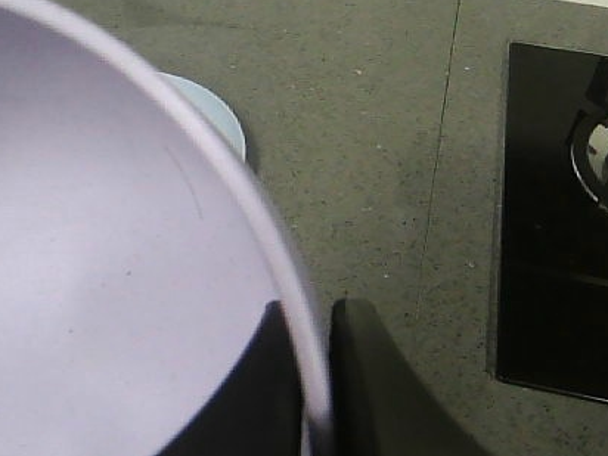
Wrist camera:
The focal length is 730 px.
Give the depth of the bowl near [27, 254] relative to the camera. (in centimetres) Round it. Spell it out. sixteen centimetres
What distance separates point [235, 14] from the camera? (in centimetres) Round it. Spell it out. seventy-nine centimetres
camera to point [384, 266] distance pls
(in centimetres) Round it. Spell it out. fifty-eight centimetres
